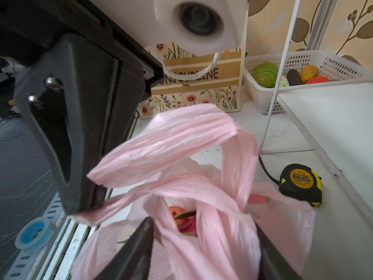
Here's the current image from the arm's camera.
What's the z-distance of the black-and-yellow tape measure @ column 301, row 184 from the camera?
291 millimeters.
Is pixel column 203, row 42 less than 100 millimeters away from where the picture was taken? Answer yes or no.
Yes.
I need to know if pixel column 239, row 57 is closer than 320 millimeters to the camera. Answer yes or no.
No.
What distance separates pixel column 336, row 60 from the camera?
518 millimeters.
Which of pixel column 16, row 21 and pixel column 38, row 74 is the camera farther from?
Pixel column 38, row 74.
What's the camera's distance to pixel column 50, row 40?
78 millimeters.
